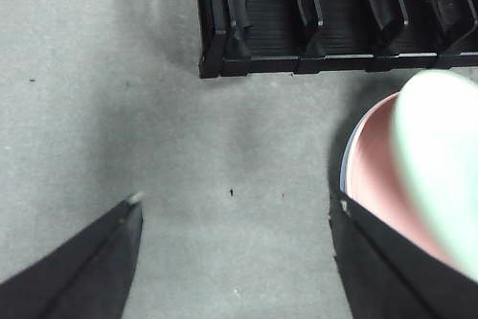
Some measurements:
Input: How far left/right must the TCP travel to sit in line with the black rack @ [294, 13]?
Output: 5 cm right
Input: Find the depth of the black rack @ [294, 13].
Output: roughly 41 cm
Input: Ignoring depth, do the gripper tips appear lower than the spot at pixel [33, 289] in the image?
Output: no
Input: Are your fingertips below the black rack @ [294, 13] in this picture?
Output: yes
